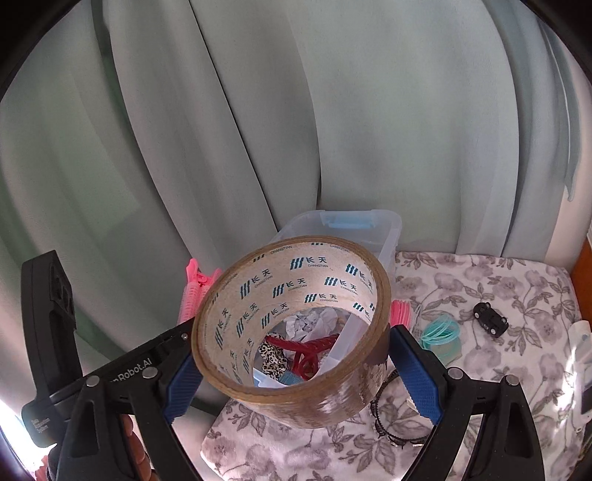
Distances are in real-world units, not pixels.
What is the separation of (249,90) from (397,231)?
1.090 ft

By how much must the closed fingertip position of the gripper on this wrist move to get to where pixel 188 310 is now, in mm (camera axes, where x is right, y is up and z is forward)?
(-97, -7, 45)

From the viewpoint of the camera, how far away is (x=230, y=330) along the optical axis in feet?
0.374

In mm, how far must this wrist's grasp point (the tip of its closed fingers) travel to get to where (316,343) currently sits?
201

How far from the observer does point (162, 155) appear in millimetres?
266

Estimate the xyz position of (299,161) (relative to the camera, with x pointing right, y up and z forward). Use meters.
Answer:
(-0.001, 0.180, 0.389)

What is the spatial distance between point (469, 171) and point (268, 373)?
0.455m

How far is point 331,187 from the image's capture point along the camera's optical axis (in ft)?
1.341

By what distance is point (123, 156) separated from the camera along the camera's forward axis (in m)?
0.253

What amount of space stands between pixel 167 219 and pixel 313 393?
1.252 ft

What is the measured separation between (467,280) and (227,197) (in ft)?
1.579

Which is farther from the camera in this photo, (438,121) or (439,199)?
(439,199)

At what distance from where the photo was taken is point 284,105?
31.8 cm

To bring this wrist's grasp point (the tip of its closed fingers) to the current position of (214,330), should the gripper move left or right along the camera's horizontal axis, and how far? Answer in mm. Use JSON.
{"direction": "left", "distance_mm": 43}

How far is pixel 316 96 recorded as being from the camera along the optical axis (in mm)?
275

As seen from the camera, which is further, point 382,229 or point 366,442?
point 382,229

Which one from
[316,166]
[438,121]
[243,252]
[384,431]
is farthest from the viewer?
[243,252]

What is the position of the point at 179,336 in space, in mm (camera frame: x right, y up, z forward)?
(-78, -49, 127)

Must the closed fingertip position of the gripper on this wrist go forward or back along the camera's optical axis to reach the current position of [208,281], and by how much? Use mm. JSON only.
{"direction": "forward", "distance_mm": 66}

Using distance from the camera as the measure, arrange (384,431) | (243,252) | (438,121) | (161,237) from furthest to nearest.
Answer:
(243,252) > (161,237) > (438,121) > (384,431)

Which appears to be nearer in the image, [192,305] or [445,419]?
[445,419]

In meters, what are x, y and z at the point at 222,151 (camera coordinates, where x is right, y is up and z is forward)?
(-0.131, 0.185, 0.336)

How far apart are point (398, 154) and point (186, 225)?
35.3 centimetres

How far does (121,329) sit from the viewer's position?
0.238 m

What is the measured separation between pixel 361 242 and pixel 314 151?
0.610 feet

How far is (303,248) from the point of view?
0.121 metres

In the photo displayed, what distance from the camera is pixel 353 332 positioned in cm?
20.4
